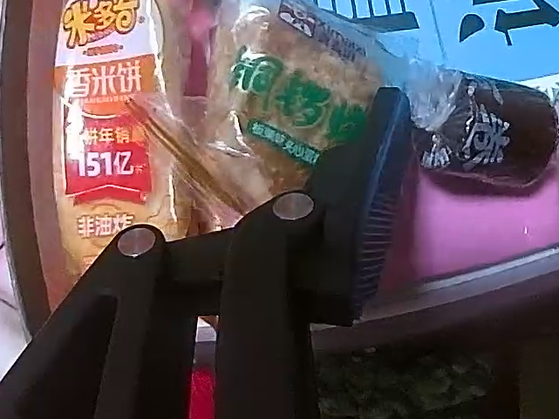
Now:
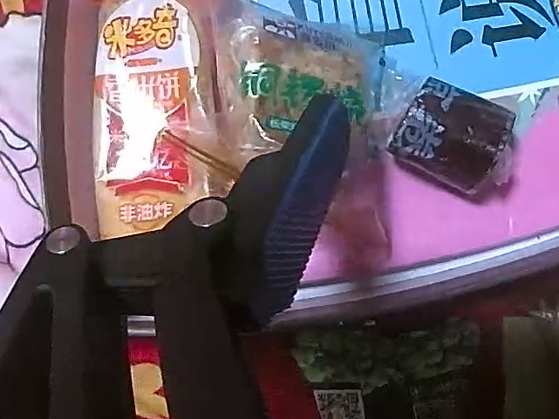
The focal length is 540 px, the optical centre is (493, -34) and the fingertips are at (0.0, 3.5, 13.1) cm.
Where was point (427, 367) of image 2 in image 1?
[434, 397]
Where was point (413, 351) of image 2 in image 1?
[420, 379]
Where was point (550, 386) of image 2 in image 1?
out of view
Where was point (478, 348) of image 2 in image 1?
[491, 378]
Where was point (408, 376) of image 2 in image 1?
[413, 408]
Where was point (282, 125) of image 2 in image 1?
[265, 133]
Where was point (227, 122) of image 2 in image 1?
[204, 118]
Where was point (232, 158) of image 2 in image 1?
[208, 163]
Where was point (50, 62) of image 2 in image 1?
[10, 49]
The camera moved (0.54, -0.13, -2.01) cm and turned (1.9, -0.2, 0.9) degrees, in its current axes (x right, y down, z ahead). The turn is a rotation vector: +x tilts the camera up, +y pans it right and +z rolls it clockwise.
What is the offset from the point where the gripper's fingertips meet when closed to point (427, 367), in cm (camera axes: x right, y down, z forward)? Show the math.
Match in image 1: (434, 397)
Lens distortion: too large to triangulate
Depth by eye ≈ 11.1 cm
Right of the camera ≈ -1.7 cm
Down from the camera ≈ 10.4 cm
Offset = (right, down, depth) - fingertips = (-1.7, 10.4, 11.1) - (0.0, 3.5, 13.1) = (-1.7, 6.9, -2.0) cm
Between the fingers? no
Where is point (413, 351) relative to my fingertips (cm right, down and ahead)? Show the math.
Match in image 1: (420, 379)
Lens distortion: too large to triangulate
Depth by eye ≈ 11.5 cm
Right of the camera ≈ -2.1 cm
Down from the camera ≈ 10.2 cm
Offset = (right, down, depth) - fingertips = (-2.1, 10.2, 11.5) - (0.0, 3.5, 13.1) = (-2.1, 6.7, -1.6) cm
Between the fingers? no
